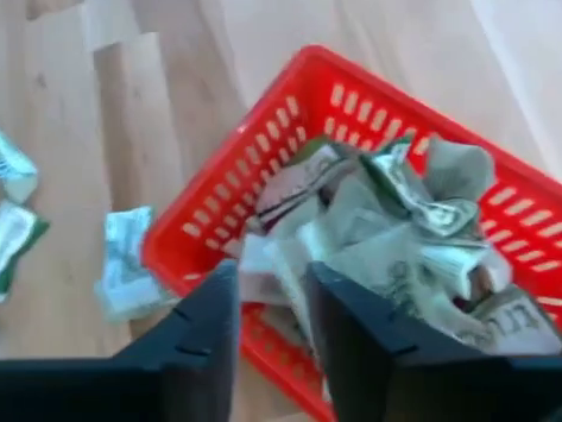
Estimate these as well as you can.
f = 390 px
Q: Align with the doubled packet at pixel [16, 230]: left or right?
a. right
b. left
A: b
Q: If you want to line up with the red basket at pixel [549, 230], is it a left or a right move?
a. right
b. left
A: a
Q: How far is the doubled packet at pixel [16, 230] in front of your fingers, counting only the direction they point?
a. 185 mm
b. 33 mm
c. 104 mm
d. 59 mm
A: c
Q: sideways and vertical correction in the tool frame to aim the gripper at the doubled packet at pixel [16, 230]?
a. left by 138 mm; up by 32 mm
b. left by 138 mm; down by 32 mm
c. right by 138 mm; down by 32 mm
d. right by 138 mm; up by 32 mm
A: b
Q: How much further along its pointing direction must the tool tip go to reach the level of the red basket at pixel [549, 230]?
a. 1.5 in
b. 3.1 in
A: a
